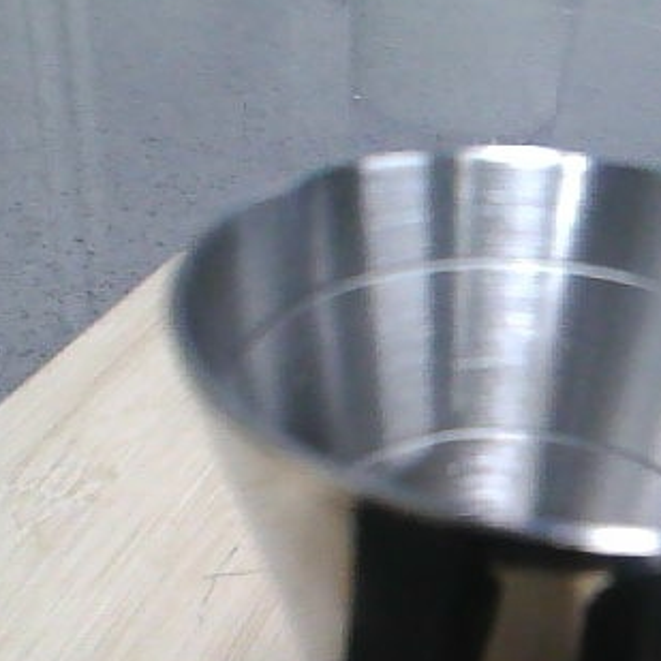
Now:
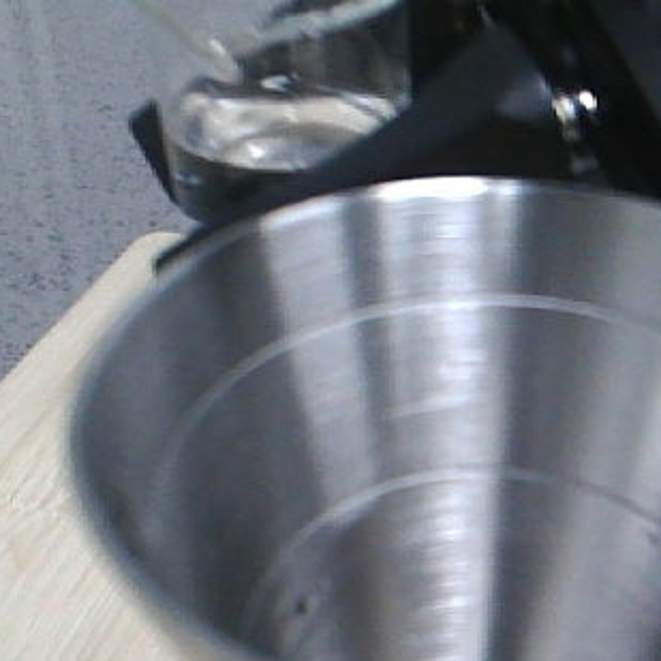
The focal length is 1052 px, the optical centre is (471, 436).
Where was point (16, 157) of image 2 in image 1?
[59, 178]
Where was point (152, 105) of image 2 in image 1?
moved
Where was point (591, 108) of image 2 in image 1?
moved
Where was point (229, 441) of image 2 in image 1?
[309, 339]
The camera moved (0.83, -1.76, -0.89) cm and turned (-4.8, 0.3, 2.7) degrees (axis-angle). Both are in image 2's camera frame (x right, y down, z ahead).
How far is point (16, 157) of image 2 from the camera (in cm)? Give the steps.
In image 1: (59, 178)
Lens distortion: small
Corrected for the turn = (59, 178) rotated by (4.8, -0.3, -2.7) degrees = (29, 102)
Shift in y = 102 - 157 = -55 px
Pixels from centre = 102 - 436 = -334 px
Depth = (focal length * move down - pixels from centre * move ahead) / shift = (1052 * (-1.76) - (-334) * (-0.89)) / (-55) = (-1851.52 - 297.26) / (-55) = -2148.78 / (-55) = 39.1 cm
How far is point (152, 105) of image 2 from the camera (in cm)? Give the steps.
In image 1: it moved, so can't triangulate
Depth by eye ~ 18.4 cm
